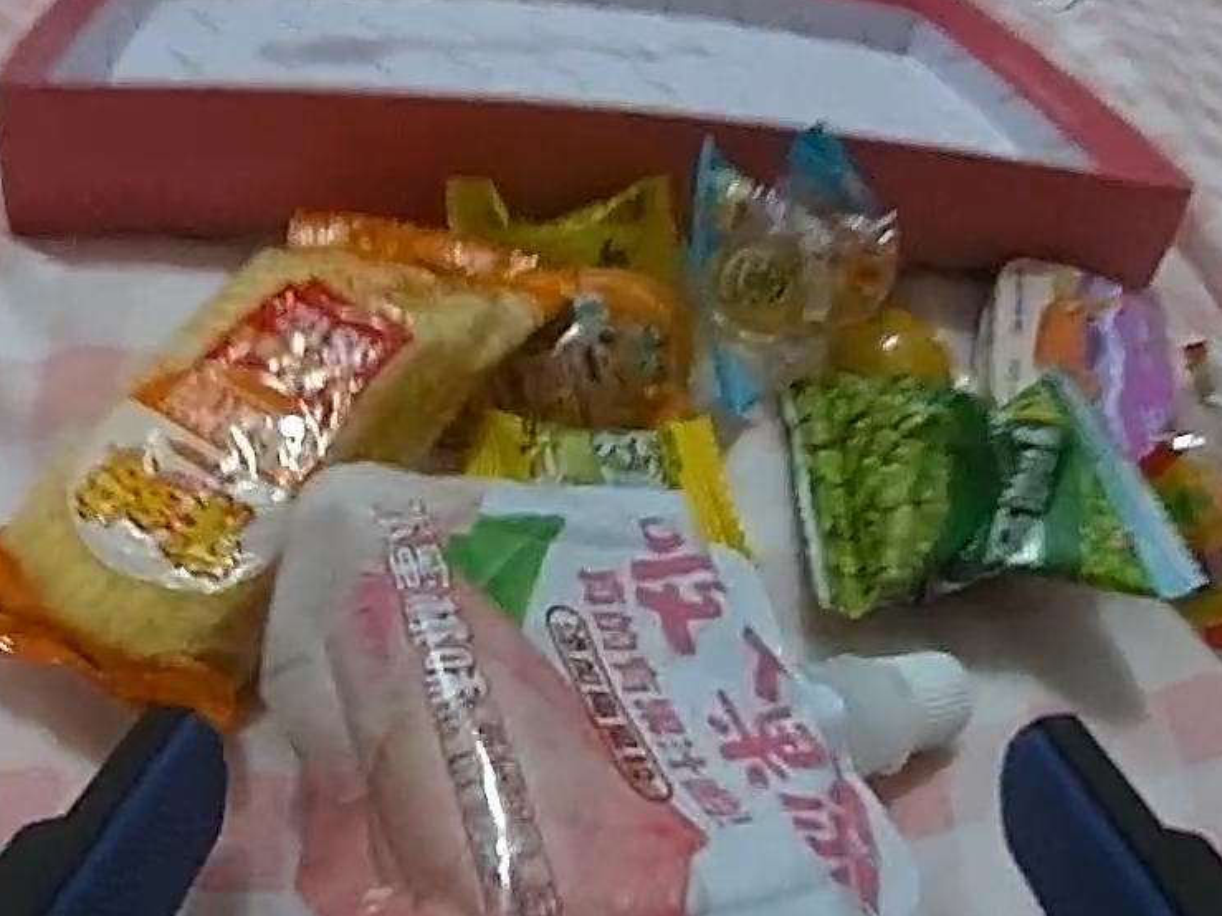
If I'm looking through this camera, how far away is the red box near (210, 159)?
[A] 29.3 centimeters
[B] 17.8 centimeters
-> [B] 17.8 centimeters
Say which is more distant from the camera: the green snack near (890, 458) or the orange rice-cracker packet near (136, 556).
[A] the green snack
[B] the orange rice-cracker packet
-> [A] the green snack
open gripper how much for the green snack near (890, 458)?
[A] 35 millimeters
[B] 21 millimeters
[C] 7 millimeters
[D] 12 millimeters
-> [A] 35 millimeters
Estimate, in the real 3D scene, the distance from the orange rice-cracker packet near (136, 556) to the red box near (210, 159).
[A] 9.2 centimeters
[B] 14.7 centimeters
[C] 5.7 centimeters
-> [A] 9.2 centimeters
